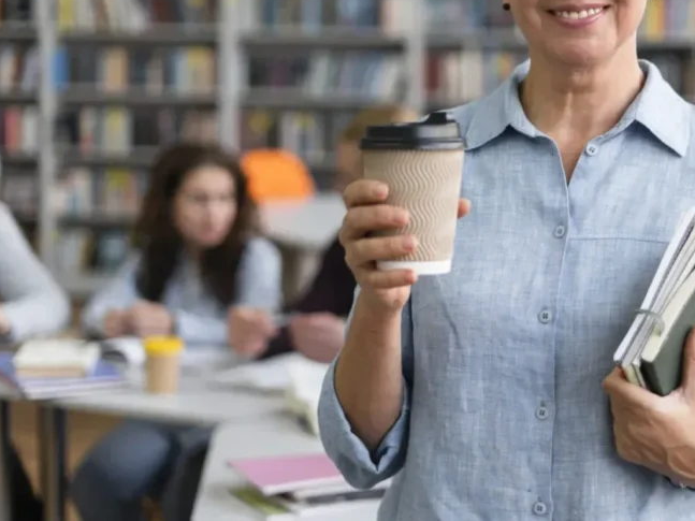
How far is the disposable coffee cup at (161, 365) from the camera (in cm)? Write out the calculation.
Edge pixels: (163, 335), (163, 394)
True size ≈ 12.3 cm
Apparent size = 394 − 335 = 59 px
Focal length ≈ 1250 px
Depth = focal length × true size / apparent size = 1250 × 12.3 / 59 = 260.6 cm
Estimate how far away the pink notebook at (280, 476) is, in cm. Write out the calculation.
Edge pixels: (229, 464), (345, 485)
True size ≈ 18.3 cm
Apparent size = √((345 − 229)² + (485 − 464)²) = 118 px
Depth = focal length × true size / apparent size = 1250 × 18.3 / 118 = 193.9 cm
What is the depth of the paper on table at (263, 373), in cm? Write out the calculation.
Edge pixels: (212, 379), (325, 369)
True size ≈ 23.9 cm
Apparent size = √((325 − 212)² + (379 − 369)²) = 113 px
Depth = focal length × true size / apparent size = 1250 × 23.9 / 113 = 264.4 cm
